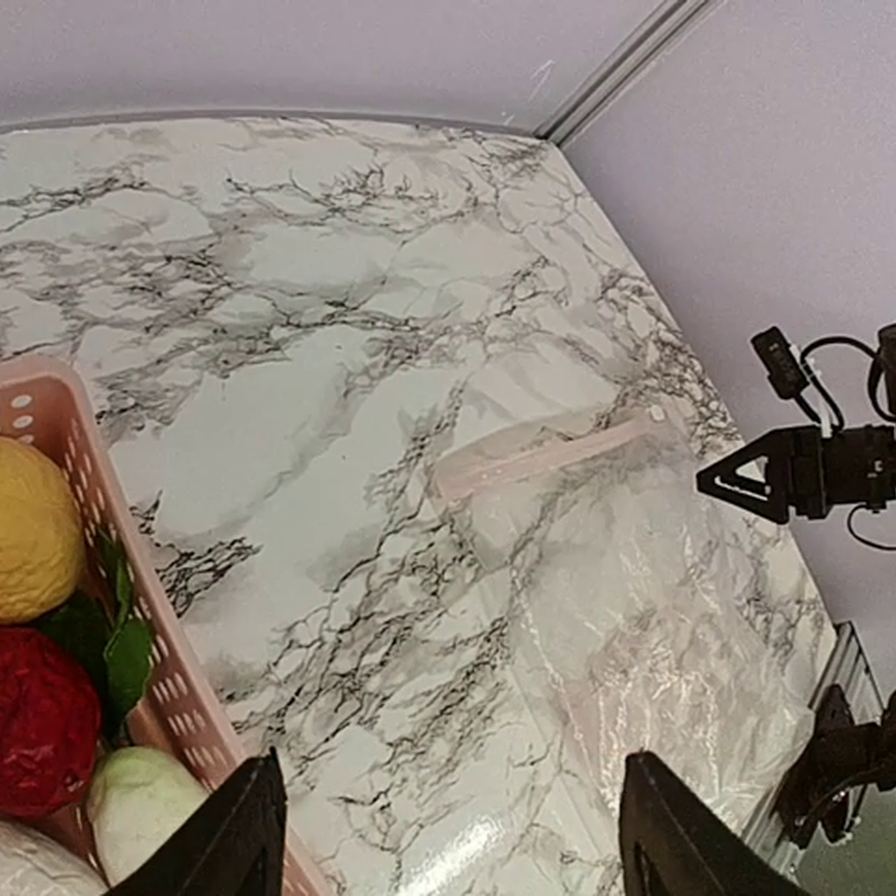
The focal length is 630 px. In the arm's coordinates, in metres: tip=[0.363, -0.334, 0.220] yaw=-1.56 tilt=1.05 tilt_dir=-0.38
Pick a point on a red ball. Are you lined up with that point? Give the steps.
Red ball: pixel (8, 710)
Spot straight below the gripper: (195, 766)
Error right in the image: about -0.080 m
Error up in the image: about 0.009 m
Image right, in the arm's axes = (cos(yaw), sin(yaw)) = (cos(-1.56), sin(-1.56)) = (0.011, -1.000)
Image up, in the arm's axes = (-sin(yaw), cos(yaw)) = (1.000, 0.011)
Move = error right * image right + error up * image up = -0.080 * (0.011, -1.000) + 0.009 * (1.000, 0.011) = (0.008, 0.080) m
New position = tip + move = (0.363, -0.334) + (0.008, 0.080) = (0.371, -0.254) m
Distance to move = sqrt(0.008^2 + 0.080^2) = 0.080 m
Lined up (within 0.02 m)? 0.080 >= 0.02, so no
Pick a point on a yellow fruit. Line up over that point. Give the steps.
Yellow fruit: pixel (8, 518)
Spot straight below the gripper: (195, 766)
Error right in the image: about -0.093 m
Error up in the image: about 0.073 m
Image right, in the arm's axes = (cos(yaw), sin(yaw)) = (cos(-1.56), sin(-1.56)) = (0.011, -1.000)
Image up, in the arm's axes = (-sin(yaw), cos(yaw)) = (1.000, 0.011)
Move = error right * image right + error up * image up = -0.093 * (0.011, -1.000) + 0.073 * (1.000, 0.011) = (0.072, 0.094) m
New position = tip + move = (0.363, -0.334) + (0.072, 0.094) = (0.435, -0.240) m
Distance to move = sqrt(0.072^2 + 0.094^2) = 0.118 m
Lined up to begin with (within 0.02 m)? 0.118 >= 0.02, so no
